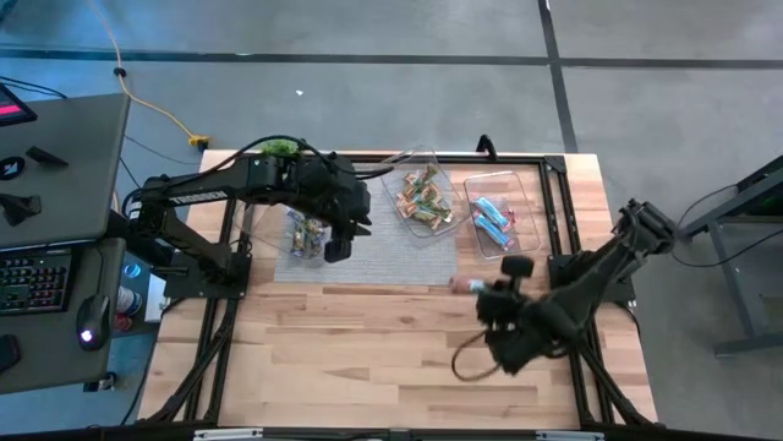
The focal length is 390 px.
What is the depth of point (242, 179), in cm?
59.5
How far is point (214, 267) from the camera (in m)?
0.89
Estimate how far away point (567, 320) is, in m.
0.60
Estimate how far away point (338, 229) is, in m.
0.71
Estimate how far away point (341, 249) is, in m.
0.68
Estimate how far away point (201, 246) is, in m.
0.84
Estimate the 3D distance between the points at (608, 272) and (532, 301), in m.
0.14
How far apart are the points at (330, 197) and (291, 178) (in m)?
0.10
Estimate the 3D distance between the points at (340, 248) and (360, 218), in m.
0.12
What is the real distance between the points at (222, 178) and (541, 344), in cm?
57.6
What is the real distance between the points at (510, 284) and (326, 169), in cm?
43.0
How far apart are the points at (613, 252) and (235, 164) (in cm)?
61.4
